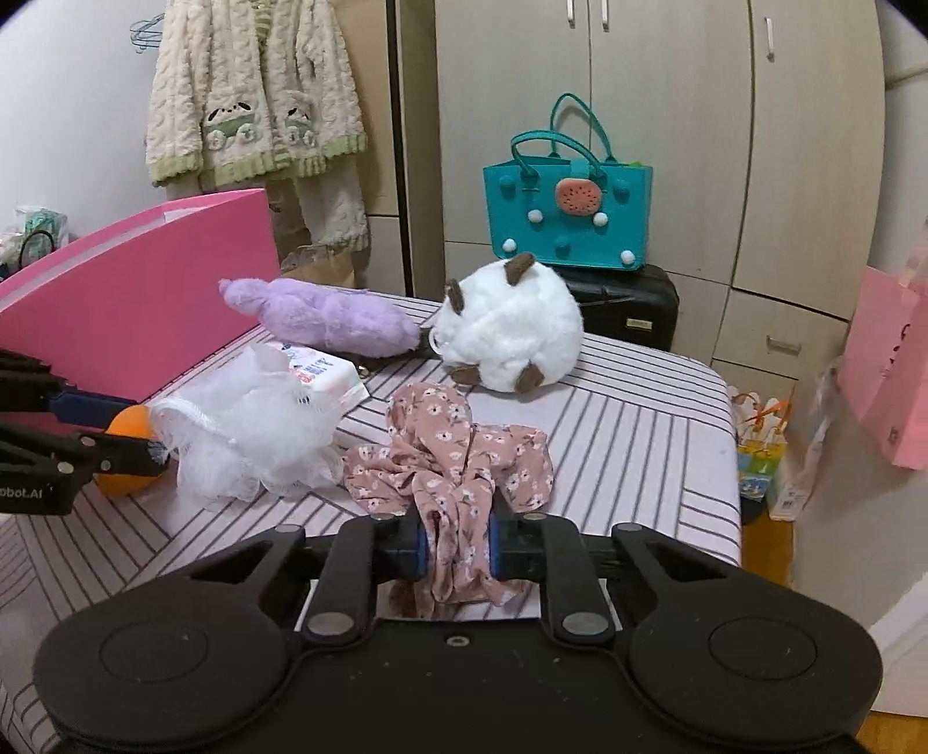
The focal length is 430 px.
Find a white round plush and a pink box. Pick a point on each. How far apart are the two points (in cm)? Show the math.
White round plush: pixel (504, 328), depth ≈ 21.5 cm
Pink box: pixel (127, 307), depth ≈ 21.6 cm
Difference across the image ≈ 23.9 cm
Depth difference = 21.6 - 21.5 = 0.1 cm
Straight-line distance = √(difference across the image² + depth difference²) = √(23.9² + 0.1²) = 23.9 cm
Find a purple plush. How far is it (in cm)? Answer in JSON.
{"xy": [346, 320], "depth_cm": 23.1}
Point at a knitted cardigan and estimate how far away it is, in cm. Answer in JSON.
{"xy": [253, 90], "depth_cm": 70.8}
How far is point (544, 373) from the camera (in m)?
0.228
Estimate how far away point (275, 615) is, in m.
0.064
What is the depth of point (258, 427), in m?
0.164
